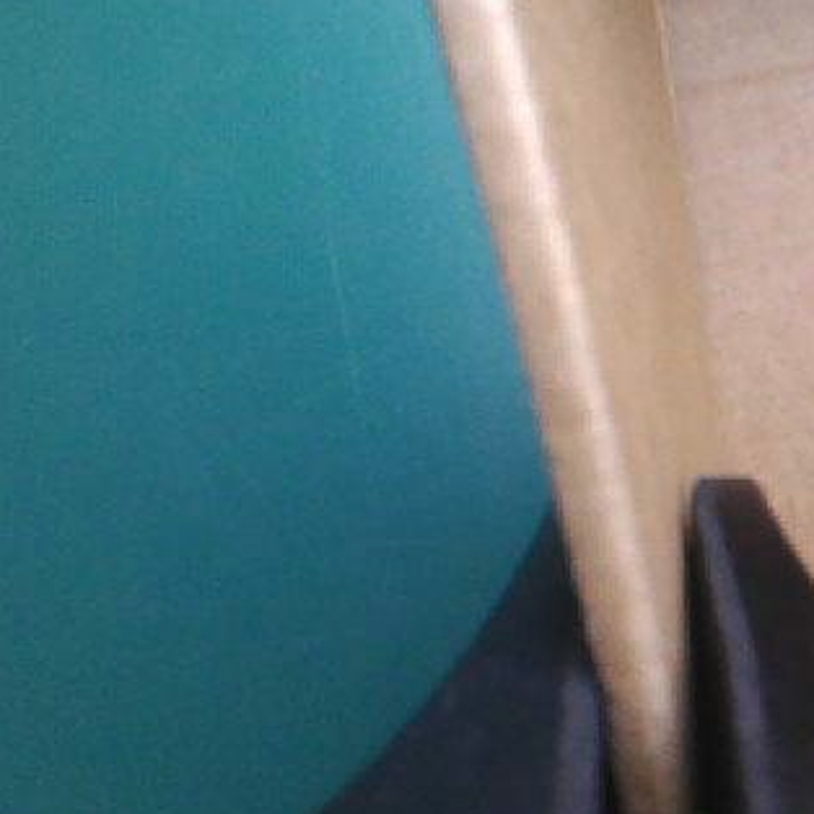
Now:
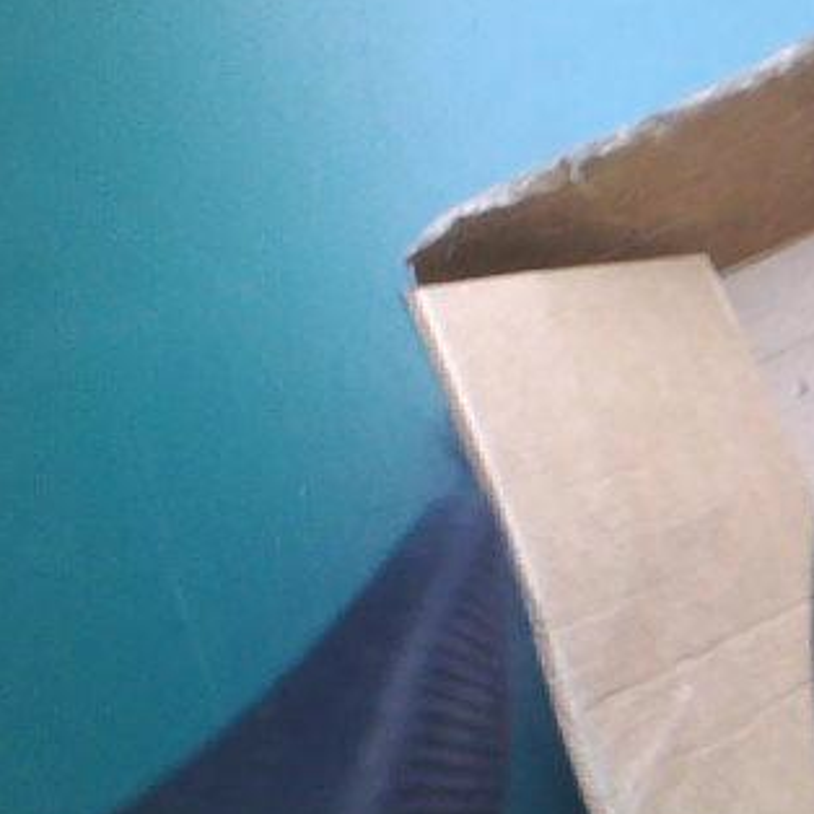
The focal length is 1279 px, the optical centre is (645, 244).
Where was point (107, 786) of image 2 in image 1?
[218, 440]
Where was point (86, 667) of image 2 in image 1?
[214, 320]
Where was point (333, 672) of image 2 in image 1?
on the gripper
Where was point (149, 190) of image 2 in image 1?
out of view
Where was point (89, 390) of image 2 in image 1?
[253, 39]
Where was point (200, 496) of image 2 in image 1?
[351, 174]
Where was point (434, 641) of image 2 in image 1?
on the gripper
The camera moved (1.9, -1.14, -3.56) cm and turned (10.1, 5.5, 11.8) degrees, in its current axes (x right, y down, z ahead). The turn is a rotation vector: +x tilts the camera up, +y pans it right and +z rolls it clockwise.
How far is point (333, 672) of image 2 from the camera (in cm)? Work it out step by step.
Same point in image 1: it moves with the camera, so can't triangulate
Depth by eye ≈ 8.6 cm
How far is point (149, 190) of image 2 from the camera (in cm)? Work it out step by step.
Same point in image 1: out of view, so can't triangulate
Depth by eye ≈ 39.1 cm
